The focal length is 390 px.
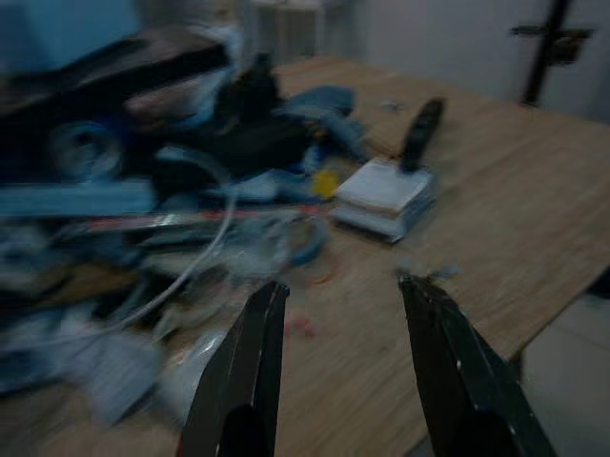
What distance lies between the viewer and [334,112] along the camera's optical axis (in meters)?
0.424

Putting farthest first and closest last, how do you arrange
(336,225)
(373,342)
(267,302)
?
(336,225) → (373,342) → (267,302)

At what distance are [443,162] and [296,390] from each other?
0.918ft

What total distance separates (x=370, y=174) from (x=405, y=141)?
65 mm

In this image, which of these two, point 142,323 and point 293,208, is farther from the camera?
point 293,208

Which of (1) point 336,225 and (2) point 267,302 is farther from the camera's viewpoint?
(1) point 336,225

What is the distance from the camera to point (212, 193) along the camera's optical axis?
32.3 cm

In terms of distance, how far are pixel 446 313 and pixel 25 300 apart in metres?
0.263

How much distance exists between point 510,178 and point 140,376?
0.347 metres

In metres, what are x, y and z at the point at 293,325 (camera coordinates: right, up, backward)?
(-0.009, -0.063, -0.254)

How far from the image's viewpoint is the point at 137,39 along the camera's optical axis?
0.323 m

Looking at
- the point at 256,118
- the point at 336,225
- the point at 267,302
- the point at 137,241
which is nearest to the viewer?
the point at 267,302

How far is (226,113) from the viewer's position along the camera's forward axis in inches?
16.22

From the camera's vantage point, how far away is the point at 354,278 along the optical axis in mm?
283

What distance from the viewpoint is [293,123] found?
15.92 inches

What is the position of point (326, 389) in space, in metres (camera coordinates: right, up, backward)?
(0.011, -0.091, -0.219)

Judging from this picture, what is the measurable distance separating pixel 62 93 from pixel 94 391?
18.9cm

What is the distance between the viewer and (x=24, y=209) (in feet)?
0.903

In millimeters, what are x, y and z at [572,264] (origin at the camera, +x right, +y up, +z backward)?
(187, -26, -274)

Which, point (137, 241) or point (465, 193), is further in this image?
point (465, 193)

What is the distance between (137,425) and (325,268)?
0.500 ft

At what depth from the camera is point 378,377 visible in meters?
0.221

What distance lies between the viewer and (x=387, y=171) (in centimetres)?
35.7
